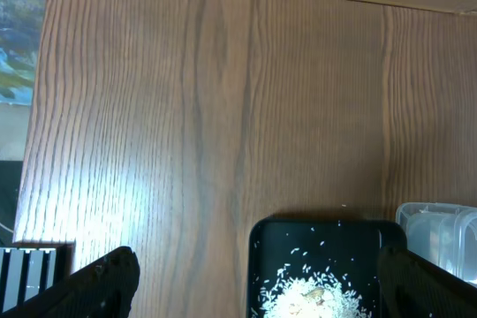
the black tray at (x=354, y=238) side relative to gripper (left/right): right
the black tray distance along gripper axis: 217 mm
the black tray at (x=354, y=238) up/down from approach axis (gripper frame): 182 mm down
